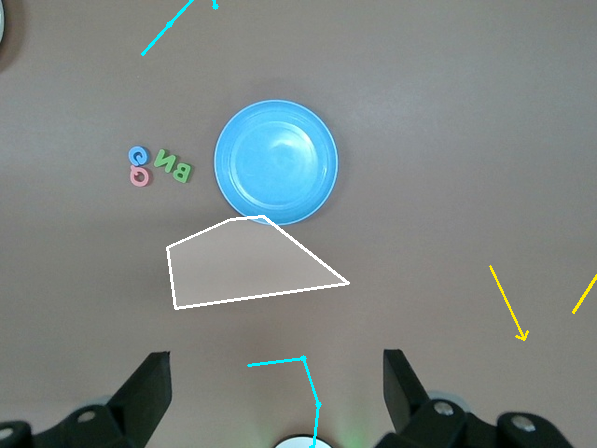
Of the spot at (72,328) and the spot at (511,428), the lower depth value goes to the spot at (511,428).
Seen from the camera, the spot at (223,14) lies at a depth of 56.0 cm.
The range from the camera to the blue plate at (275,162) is 59.7 cm.
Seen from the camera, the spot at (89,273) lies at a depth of 65.3 cm.
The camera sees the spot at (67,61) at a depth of 58.4 cm.
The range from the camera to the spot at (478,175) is 59.0 cm.
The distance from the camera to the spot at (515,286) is 62.3 cm.
